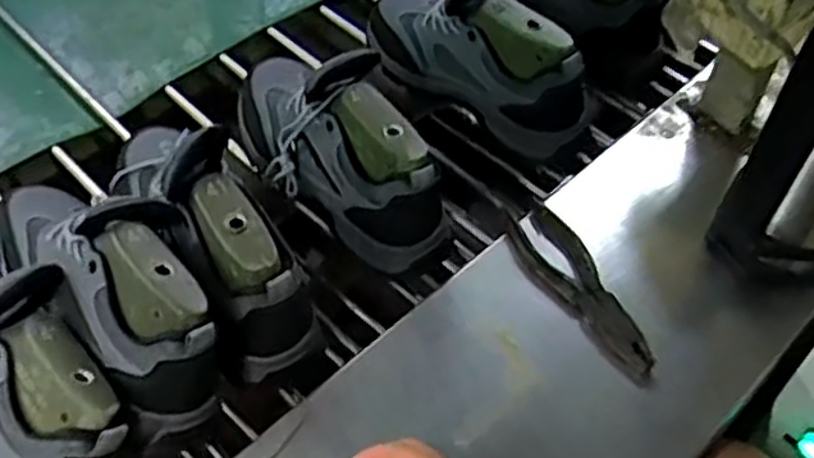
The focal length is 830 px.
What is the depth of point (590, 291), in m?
0.686
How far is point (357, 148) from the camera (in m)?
0.709
